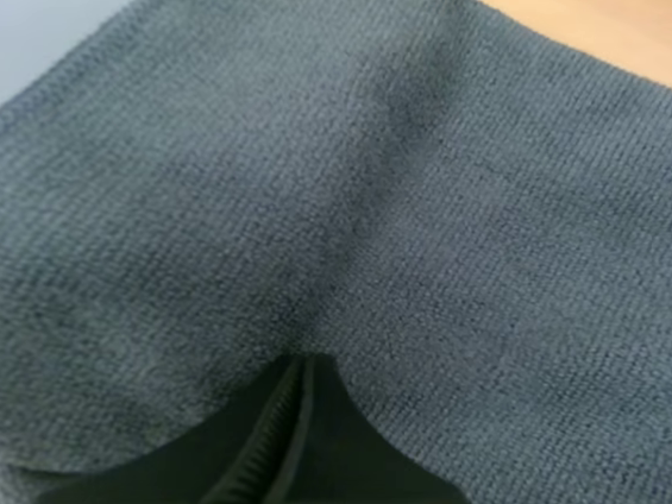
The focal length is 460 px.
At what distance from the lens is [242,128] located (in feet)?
0.425

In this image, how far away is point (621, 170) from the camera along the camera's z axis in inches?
5.60

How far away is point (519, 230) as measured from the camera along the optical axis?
13.7 cm

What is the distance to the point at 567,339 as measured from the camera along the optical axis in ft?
0.417

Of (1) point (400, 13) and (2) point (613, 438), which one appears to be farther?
(1) point (400, 13)

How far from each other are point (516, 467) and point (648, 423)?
3.8 centimetres

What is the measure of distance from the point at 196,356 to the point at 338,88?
0.084m

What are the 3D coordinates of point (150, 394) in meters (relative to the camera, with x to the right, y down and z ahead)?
(-0.046, 0.036, 0.116)

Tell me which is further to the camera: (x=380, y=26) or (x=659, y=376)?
(x=380, y=26)

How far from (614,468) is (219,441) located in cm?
10.3

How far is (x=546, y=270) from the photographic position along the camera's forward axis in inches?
5.25

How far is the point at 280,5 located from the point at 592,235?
0.121 metres

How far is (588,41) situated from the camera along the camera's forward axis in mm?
159

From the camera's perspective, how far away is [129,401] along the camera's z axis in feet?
0.378

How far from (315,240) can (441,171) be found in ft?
0.155

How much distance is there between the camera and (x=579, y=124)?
5.84 inches

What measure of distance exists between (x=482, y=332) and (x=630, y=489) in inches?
2.10

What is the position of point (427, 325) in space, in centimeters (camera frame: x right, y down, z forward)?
(2.6, 2.1, 12.9)

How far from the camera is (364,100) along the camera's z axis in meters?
0.136

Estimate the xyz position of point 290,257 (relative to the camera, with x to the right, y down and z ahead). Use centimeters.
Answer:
(-1.2, 0.1, 12.6)
